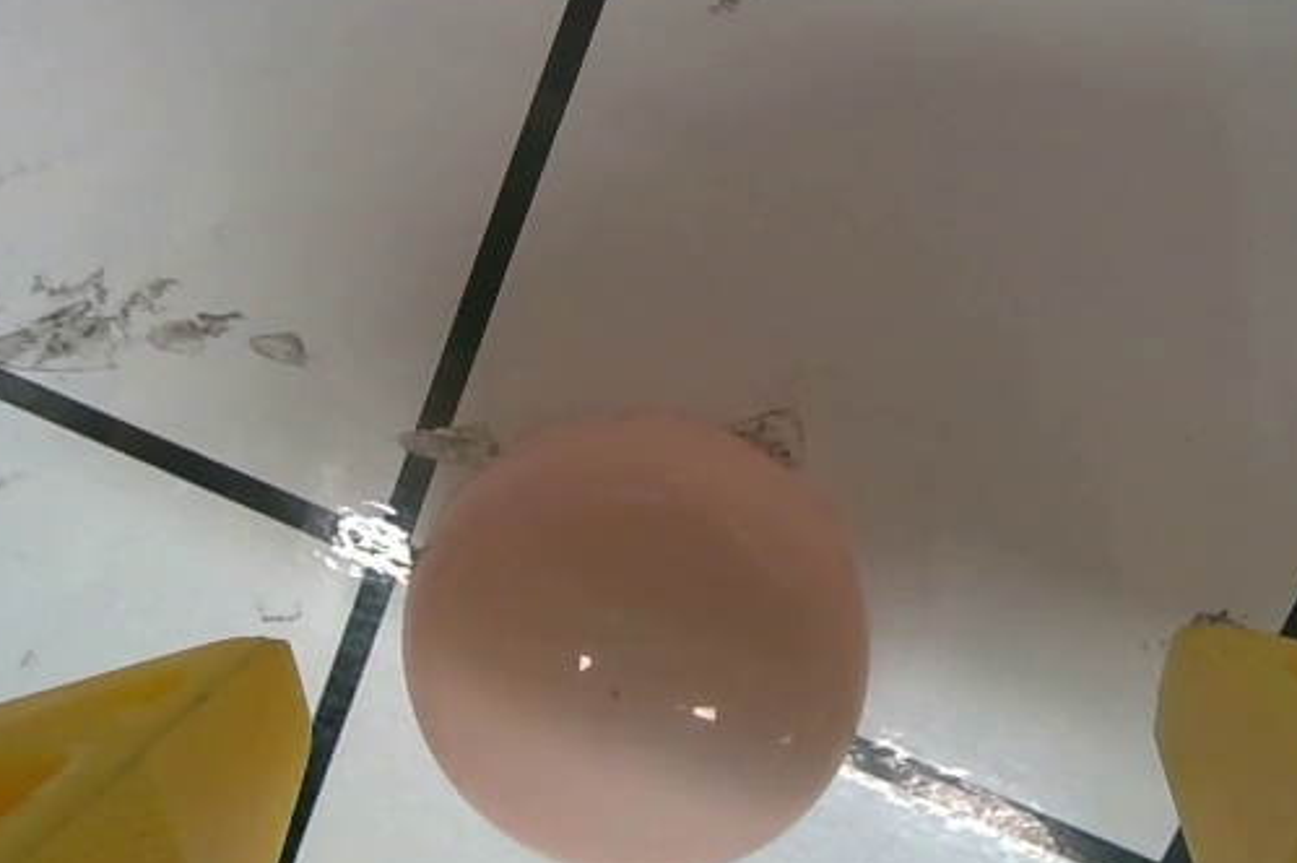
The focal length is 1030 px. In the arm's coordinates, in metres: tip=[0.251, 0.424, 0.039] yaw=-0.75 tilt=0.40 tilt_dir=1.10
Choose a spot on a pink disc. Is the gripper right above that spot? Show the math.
Pink disc: pixel (635, 643)
Where the gripper would land: (741, 634)
Offset right in the picture ≈ -0.011 m
Offset up in the picture ≈ -0.002 m
Picture right, in the arm's axes = (cos(yaw), sin(yaw)) = (cos(-0.75), sin(-0.75)) = (0.732, -0.682)
Picture up, in the arm's axes = (-sin(yaw), cos(yaw)) = (0.682, 0.732)
Move = offset right × picture right + offset up × picture up = -0.011 × (0.732, -0.682) + (-0.002) × (0.682, 0.732) = (-0.009, 0.006) m
New position = tip + move = (0.251, 0.424) + (-0.009, 0.006) = (0.242, 0.430) m
Length of the move = √((-0.009)² + 0.006²) = 0.011 m
Lined up (within 0.02 m)? 0.011 < 0.02, so yes
